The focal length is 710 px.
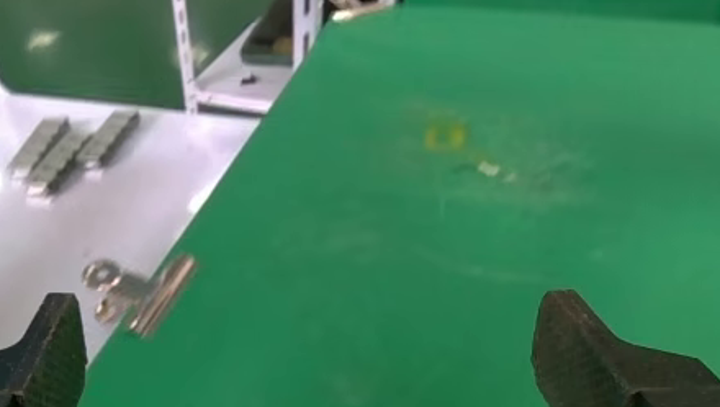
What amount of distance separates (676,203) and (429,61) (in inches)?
10.83

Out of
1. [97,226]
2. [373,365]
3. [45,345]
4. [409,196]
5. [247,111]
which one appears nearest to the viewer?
[45,345]

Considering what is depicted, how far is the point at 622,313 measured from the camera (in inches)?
17.44

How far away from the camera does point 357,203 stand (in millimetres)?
524

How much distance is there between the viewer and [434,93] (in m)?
0.665

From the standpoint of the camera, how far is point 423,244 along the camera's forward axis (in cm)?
48.9

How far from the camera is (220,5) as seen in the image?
2793 millimetres

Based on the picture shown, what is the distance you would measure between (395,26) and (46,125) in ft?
1.346

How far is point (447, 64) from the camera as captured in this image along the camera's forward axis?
0.714 metres

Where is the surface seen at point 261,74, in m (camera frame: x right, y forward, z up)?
(-0.233, 1.667, 0.298)

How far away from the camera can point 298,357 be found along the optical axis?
0.398 m

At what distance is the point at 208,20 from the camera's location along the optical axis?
107.45 inches

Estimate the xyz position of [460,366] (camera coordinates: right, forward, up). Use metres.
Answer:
(0.055, 0.400, -0.091)

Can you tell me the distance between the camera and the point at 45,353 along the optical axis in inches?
4.86

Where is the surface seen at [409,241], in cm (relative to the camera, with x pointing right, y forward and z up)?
(3.2, 49.1, -2.6)

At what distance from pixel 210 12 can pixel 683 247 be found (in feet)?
8.299

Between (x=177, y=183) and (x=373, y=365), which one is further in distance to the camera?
(x=177, y=183)

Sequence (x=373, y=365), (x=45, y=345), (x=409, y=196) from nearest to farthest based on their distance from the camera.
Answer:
(x=45, y=345)
(x=373, y=365)
(x=409, y=196)

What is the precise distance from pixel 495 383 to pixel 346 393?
81 mm

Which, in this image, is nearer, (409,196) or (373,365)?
(373,365)

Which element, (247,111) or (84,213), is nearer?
(84,213)

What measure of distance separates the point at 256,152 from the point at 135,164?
0.247 m

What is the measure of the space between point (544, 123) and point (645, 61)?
168 millimetres
